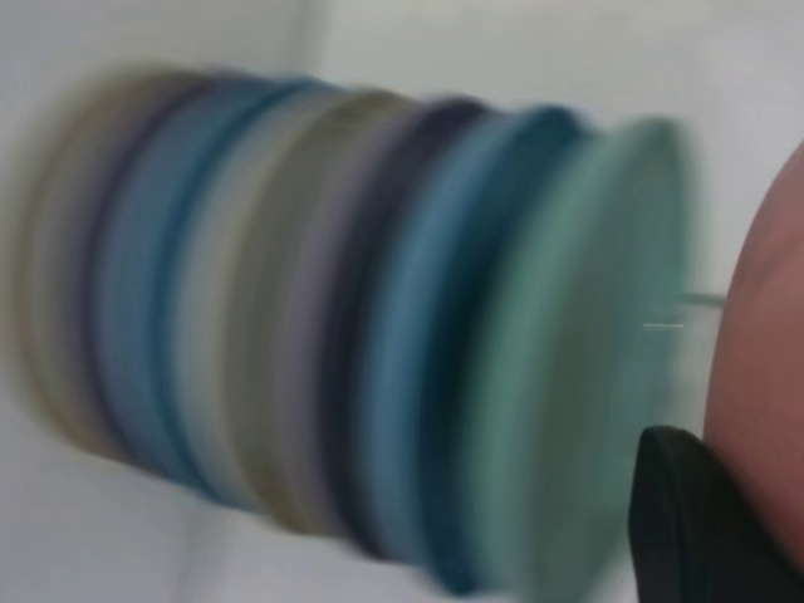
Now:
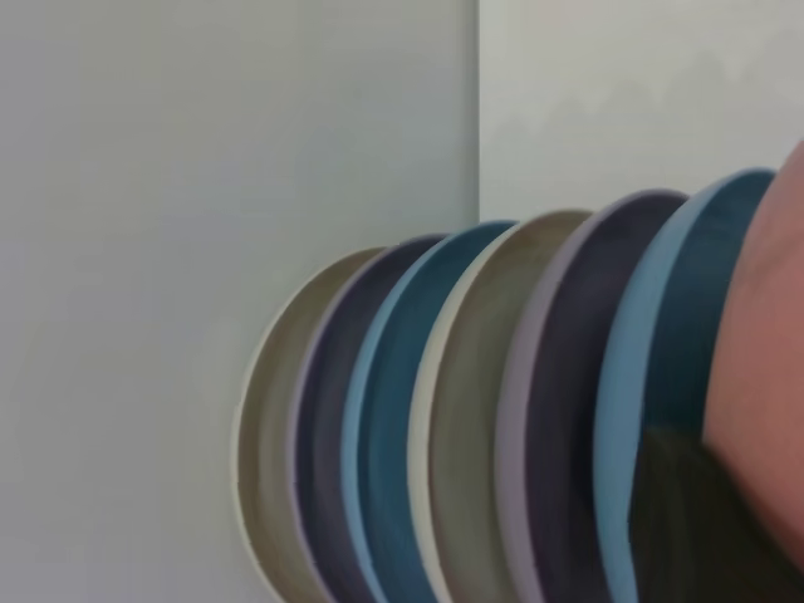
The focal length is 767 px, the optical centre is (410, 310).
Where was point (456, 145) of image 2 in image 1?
[321, 18]
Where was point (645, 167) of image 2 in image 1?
[490, 99]
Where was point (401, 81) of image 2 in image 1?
out of view
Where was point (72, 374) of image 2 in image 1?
out of view
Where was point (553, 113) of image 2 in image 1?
[423, 19]
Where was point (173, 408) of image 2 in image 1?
out of view
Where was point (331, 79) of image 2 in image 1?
out of view
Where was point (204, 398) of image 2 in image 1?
out of view
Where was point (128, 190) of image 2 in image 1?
out of view
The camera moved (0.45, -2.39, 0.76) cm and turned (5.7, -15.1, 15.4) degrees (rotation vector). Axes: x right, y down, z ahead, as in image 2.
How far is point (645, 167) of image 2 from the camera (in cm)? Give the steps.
In image 1: (490, 99)
Lens distortion: small
With the camera's turn undone = (490, 99) rotated by (-5.7, 15.1, -15.4) degrees = (646, 128)
Shift in y = 128 - 167 = -39 px
Pixels from centre = 128 - 310 = -182 px
Depth = (focal length * move down - pixels from centre * move ahead) / shift = (767 * (-2.39) - (-182) * 0.76) / (-39) = (-1833.13 - (-138.32)) / (-39) = -1694.81 / (-39) = 43.5 cm
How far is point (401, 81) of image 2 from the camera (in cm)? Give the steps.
In image 1: out of view, so can't triangulate
Estimated depth ~ 46.3 cm
